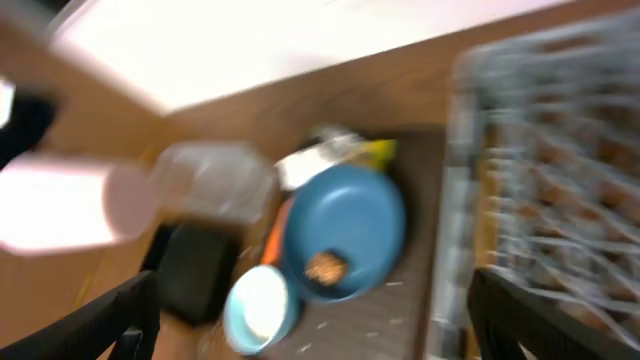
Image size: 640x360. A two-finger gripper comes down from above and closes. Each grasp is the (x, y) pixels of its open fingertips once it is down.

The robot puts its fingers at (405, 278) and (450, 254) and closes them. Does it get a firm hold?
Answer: No

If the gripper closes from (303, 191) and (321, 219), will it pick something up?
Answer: Yes

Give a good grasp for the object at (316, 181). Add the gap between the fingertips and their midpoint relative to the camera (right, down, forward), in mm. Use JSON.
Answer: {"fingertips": [[307, 301], [336, 250]], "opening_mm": 86, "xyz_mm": [8, 146, 487]}

